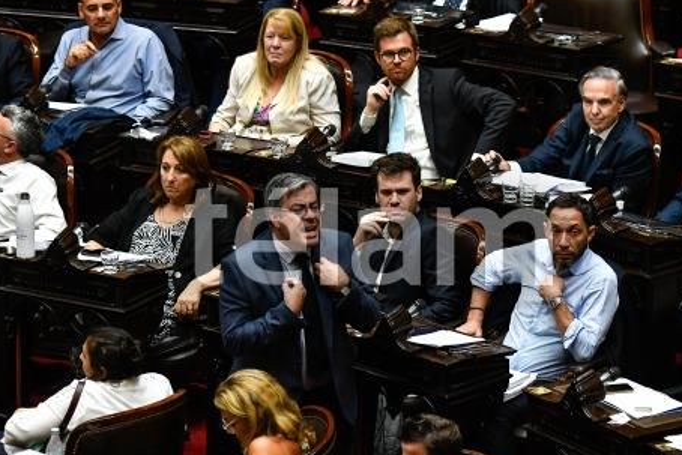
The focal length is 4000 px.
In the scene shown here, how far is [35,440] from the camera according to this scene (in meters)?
11.6

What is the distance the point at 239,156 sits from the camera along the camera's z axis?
14.6 m

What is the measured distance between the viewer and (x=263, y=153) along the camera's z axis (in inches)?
571

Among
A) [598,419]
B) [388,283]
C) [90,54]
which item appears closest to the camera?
[598,419]

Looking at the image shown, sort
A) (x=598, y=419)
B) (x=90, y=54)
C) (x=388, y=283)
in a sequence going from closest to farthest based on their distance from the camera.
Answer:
(x=598, y=419) < (x=388, y=283) < (x=90, y=54)

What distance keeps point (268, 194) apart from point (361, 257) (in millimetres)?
917

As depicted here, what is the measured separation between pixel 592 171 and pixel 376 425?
1998 mm

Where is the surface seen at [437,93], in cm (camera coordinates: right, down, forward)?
(36, -49, 1468)

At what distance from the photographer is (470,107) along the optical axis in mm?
14615

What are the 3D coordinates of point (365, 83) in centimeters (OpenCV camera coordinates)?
(10, -57, 1575)

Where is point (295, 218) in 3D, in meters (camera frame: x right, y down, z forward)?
(-0.13, -0.03, 11.77)

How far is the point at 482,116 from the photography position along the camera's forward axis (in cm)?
1459

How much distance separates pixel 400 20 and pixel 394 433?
2.81 m

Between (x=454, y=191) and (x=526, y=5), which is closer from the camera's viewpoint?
(x=454, y=191)

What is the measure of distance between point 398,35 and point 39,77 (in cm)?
238

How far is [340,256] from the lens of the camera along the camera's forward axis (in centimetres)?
1198

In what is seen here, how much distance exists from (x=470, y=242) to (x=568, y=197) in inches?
34.5

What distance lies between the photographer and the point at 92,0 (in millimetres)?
15760

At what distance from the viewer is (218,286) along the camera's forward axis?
12.9m

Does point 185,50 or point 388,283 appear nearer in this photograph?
point 388,283

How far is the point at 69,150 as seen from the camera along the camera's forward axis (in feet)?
49.4

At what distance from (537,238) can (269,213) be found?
4.90 ft

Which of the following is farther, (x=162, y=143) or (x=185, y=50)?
(x=185, y=50)
